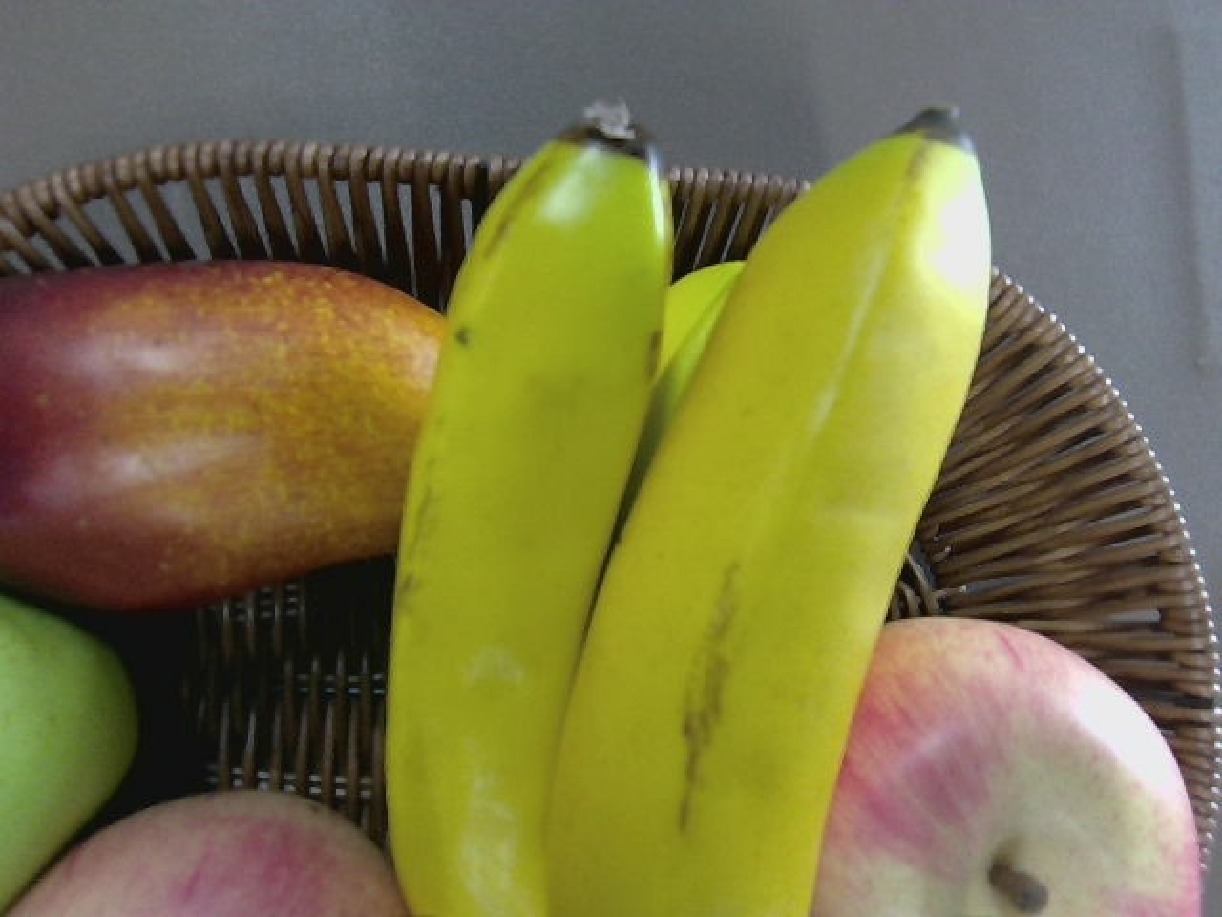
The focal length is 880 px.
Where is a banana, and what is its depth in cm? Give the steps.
Position in the image: (753, 568)
Edge pixels: (643, 479), (902, 560)
Span in pixels = sqrt((902 - 643)^2 + (560 - 479)^2) = 271 px
Physical span ≈ 4.0 cm
Depth = focal length * physical span / span in pixels = 880 * 4.0 / 271 = 13.0 cm
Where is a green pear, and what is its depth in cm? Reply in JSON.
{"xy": [65, 688], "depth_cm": 14.9}
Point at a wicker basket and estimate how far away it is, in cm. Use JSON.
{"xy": [1051, 533], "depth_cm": 20.7}
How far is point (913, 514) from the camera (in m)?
0.13
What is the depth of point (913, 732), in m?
0.15
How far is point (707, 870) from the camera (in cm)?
12.1
